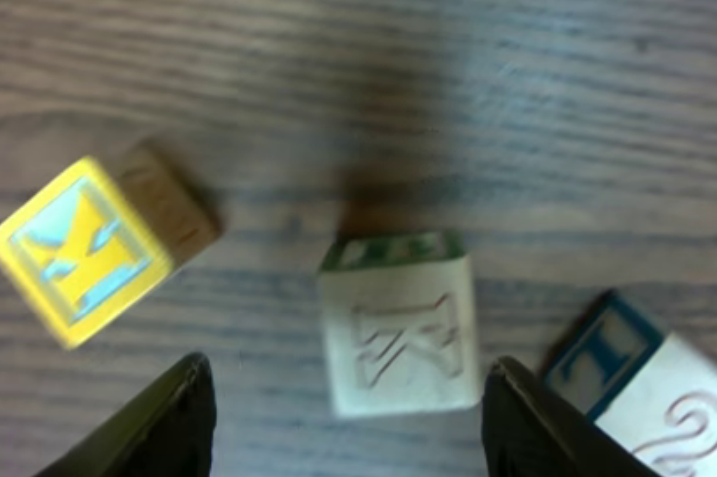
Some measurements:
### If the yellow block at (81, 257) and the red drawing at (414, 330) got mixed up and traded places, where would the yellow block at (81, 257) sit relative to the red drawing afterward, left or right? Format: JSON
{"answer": "right"}

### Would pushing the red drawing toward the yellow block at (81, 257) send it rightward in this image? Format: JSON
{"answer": "no"}

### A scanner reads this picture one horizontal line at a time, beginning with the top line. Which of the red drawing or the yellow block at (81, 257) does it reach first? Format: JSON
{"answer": "the yellow block"}

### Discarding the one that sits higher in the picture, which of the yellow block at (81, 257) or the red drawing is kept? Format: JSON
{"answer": "the red drawing"}

